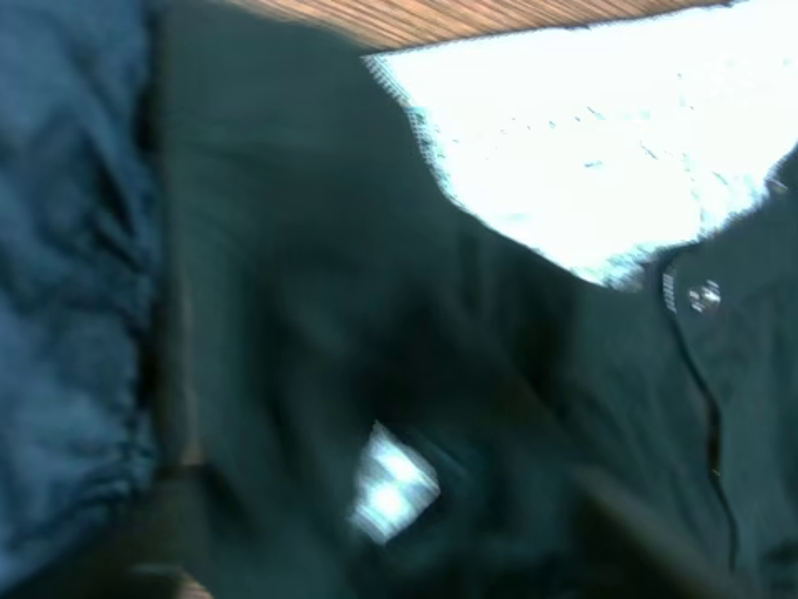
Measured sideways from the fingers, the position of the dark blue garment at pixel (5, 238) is 8.3 cm left.
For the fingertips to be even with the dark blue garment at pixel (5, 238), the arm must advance 4.1 cm.
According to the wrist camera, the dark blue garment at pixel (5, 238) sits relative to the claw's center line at 3.3 cm up.
